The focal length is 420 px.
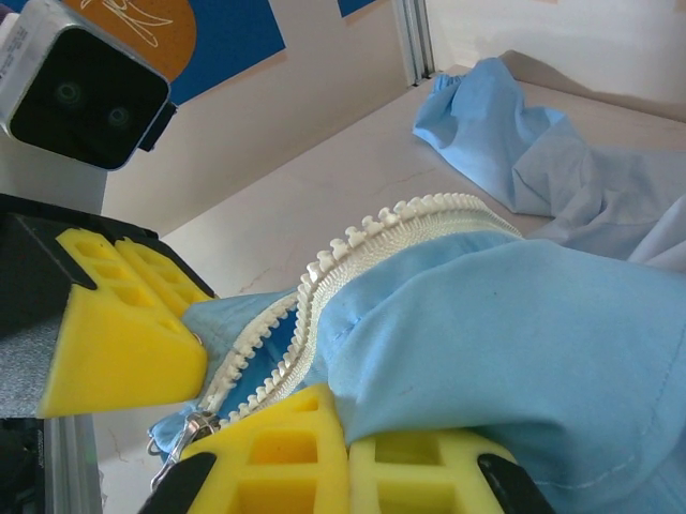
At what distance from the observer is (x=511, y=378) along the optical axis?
0.067 meters

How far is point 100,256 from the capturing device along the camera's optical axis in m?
0.129

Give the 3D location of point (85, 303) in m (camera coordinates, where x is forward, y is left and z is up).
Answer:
(0.106, 0.065, -0.012)

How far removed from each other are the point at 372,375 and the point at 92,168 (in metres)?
0.146

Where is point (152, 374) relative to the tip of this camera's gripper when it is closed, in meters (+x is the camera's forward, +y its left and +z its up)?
(0.017, 0.051, 0.003)

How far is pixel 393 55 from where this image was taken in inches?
29.68

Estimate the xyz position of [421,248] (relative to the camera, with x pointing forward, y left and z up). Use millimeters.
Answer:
(77, -15, 1)

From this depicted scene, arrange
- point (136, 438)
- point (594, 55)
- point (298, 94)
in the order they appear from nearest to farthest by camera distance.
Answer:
1. point (136, 438)
2. point (594, 55)
3. point (298, 94)

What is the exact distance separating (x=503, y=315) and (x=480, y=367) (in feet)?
0.035

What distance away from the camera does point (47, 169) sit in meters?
0.146

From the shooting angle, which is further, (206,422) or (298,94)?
(298,94)

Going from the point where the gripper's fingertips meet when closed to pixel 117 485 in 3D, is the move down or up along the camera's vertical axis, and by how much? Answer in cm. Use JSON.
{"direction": "down", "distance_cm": 16.5}

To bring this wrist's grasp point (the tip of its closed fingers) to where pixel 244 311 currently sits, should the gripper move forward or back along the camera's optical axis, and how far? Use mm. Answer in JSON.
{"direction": "forward", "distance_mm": 25}

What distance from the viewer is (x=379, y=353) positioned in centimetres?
6.8

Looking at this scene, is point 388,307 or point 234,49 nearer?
point 388,307

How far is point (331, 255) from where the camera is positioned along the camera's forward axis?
3.05 inches

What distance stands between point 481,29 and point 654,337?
0.691m

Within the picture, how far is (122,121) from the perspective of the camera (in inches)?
5.80

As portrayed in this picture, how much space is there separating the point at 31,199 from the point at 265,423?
5.05 inches

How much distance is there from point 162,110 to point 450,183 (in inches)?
16.07

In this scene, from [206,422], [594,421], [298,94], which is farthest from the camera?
[298,94]

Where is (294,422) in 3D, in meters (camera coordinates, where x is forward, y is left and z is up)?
(0.074, 0.008, -0.029)

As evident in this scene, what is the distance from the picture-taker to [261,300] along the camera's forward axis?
0.122 metres

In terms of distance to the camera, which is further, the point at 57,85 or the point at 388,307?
the point at 57,85

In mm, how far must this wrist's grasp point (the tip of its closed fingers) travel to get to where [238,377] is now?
34

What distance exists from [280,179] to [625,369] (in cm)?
59.3

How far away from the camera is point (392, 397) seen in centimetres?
6.5
